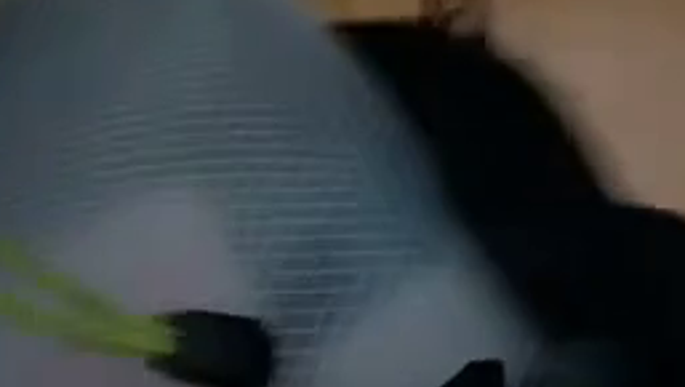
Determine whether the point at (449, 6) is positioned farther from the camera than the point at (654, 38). Yes.
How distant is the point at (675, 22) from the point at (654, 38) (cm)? 1.0
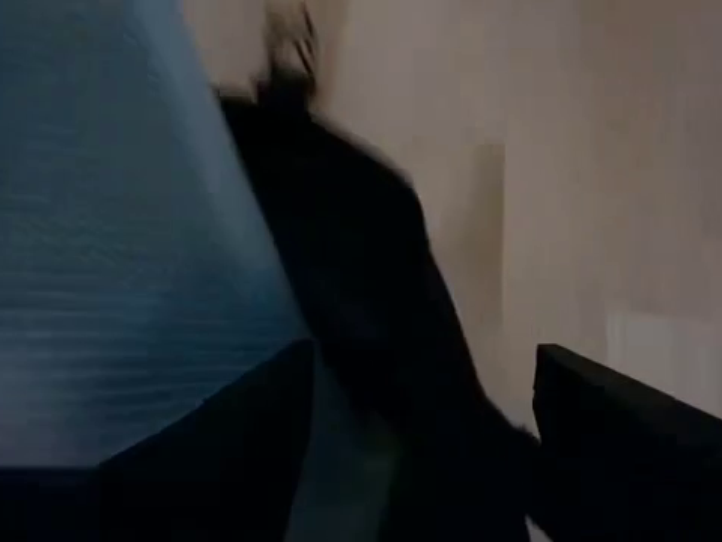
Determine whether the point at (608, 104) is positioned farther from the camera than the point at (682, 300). Yes.
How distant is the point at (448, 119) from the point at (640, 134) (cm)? 9.5
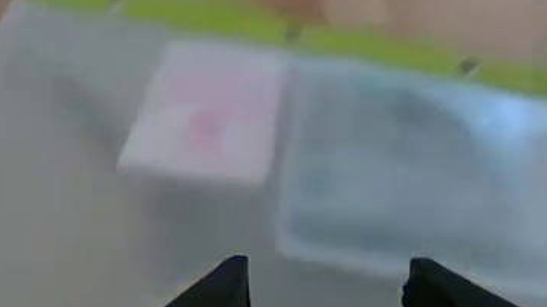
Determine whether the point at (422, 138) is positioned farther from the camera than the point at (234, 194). Yes.
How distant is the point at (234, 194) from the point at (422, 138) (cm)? 11.3
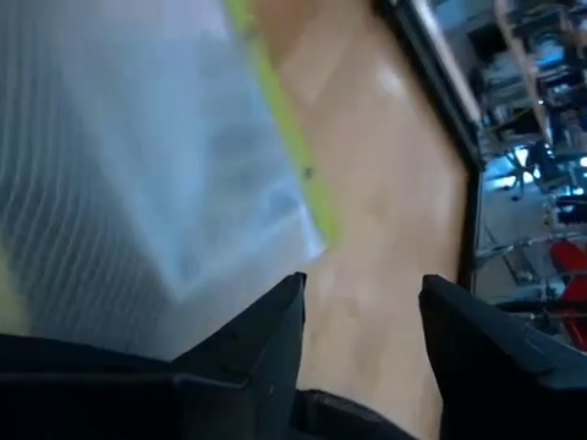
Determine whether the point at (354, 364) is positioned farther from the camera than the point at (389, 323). No.
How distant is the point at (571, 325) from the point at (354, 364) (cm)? 260.8
